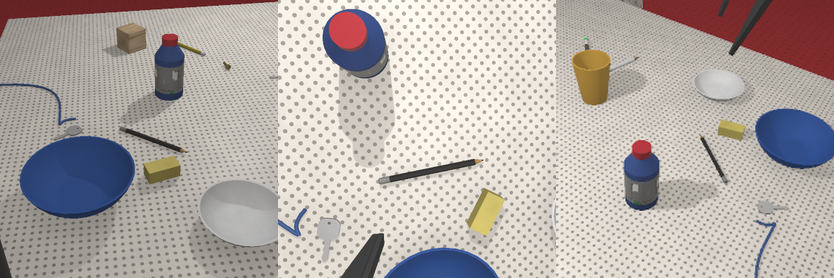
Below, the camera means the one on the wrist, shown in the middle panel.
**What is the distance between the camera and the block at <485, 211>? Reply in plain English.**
The estimated depth of the block at <485, 211> from the camera is 40.8 cm.

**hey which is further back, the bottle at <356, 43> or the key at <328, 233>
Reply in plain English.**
From the camera's viewpoint, the farther of the bottle at <356, 43> and the key at <328, 233> is the key.

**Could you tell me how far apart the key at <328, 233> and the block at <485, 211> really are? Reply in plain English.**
The distance from the key at <328, 233> to the block at <485, 211> is 19.4 cm.

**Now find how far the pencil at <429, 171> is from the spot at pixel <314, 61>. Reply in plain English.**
Measured point to point, the spot at pixel <314, 61> and the pencil at <429, 171> are 18.6 cm apart.

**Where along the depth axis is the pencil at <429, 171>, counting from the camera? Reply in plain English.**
Relative to the camera, the pencil at <429, 171> sits at a depth of 41.5 cm.

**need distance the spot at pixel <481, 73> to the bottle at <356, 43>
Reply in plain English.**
The actual distance between the spot at pixel <481, 73> and the bottle at <356, 43> is close to 18.3 cm.

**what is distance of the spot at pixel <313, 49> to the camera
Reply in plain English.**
The spot at pixel <313, 49> sits 40.5 cm from the camera.

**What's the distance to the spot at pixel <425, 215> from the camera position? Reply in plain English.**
The spot at pixel <425, 215> has a depth from the camera of 42.7 cm.

